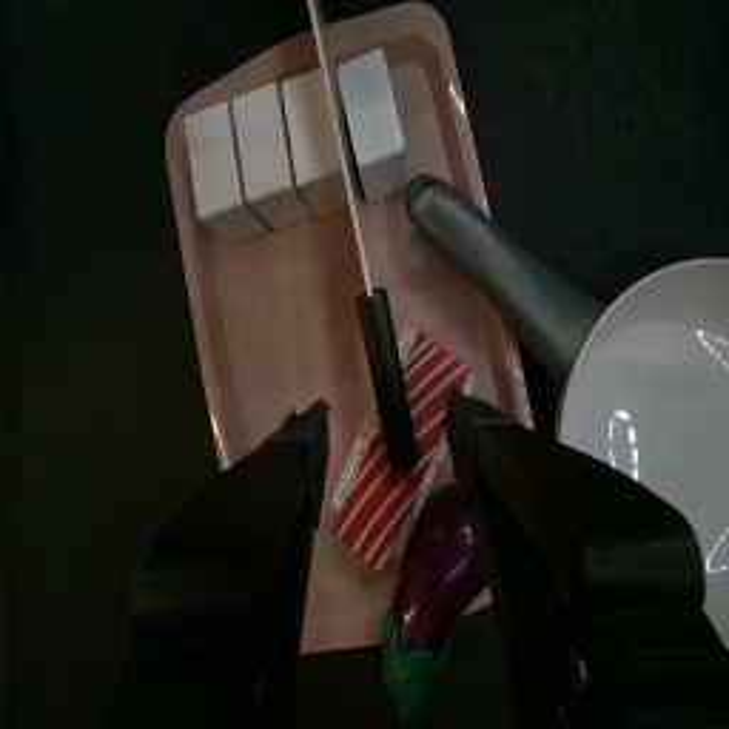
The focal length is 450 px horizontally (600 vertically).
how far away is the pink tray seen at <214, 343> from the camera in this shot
224 millimeters.
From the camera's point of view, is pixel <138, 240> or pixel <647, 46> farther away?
Pixel <138, 240>.
